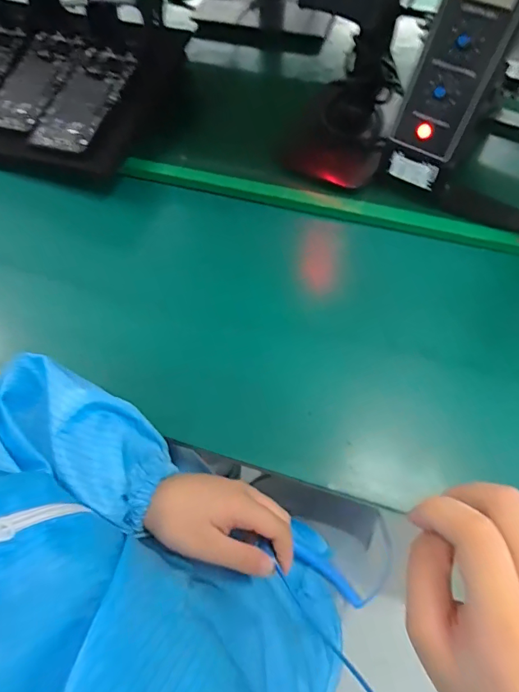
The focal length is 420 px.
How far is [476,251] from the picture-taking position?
0.445 m

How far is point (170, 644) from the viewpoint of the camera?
0.683 ft

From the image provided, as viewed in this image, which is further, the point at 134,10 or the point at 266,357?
the point at 134,10

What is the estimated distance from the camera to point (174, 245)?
0.462 m

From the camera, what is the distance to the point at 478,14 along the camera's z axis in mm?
343

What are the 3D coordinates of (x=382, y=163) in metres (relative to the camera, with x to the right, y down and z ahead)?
(0.138, -0.205, 0.459)

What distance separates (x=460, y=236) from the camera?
0.448 metres

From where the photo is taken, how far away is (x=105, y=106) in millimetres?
457

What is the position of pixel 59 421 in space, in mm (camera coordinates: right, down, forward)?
(-140, 51, 304)

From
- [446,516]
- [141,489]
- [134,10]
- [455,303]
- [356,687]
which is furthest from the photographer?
[356,687]

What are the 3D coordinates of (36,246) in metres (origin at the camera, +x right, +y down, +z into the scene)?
(-0.242, -0.111, 0.465)

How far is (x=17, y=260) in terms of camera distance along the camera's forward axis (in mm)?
463

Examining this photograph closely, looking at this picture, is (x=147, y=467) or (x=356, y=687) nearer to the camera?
(x=147, y=467)

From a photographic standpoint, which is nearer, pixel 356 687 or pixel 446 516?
pixel 446 516

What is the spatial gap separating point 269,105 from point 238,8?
0.233 m

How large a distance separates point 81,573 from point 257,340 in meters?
0.271

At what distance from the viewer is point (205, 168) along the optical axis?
19.50 inches

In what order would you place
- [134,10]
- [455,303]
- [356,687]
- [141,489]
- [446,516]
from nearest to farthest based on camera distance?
[446,516]
[141,489]
[455,303]
[134,10]
[356,687]

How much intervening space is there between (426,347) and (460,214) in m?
0.152

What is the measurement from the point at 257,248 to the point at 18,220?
0.884ft

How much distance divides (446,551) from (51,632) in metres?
0.169

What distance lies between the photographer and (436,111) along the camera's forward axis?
391 mm
